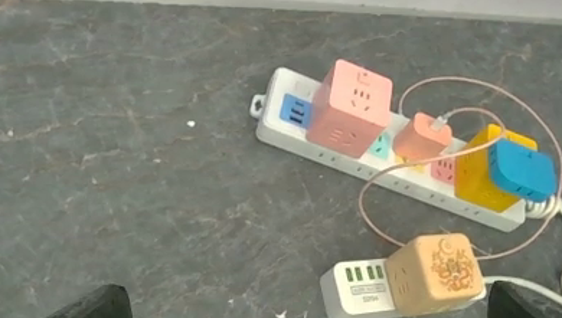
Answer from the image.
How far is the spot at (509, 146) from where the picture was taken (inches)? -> The camera is 23.0 inches from the spot at (509, 146).
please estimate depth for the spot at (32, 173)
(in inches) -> It's about 20.8 inches away.
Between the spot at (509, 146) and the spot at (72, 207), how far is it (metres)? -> 0.397 metres
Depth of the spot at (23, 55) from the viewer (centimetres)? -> Roughly 58.5 centimetres from the viewpoint.
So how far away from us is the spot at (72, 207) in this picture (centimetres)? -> I'd say 52.4 centimetres.
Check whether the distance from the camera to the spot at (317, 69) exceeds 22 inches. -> yes
